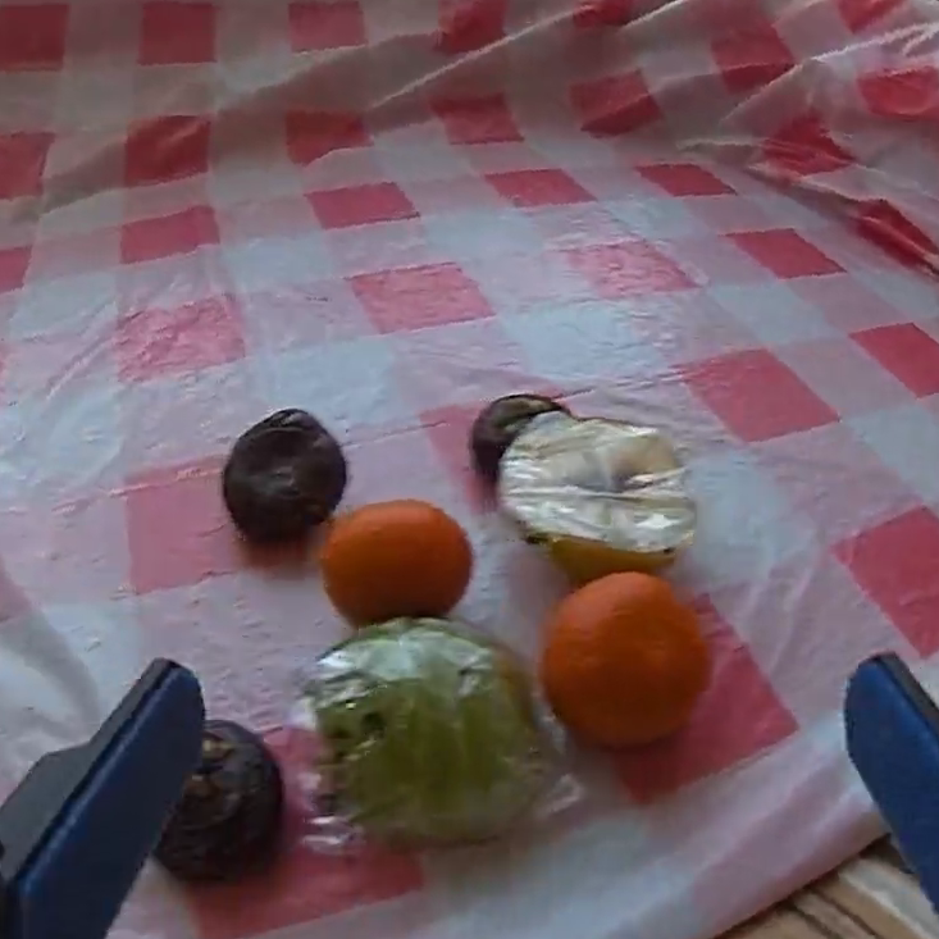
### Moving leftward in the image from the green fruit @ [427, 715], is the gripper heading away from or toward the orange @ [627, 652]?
Away from

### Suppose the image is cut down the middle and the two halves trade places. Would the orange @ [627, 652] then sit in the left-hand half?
Yes

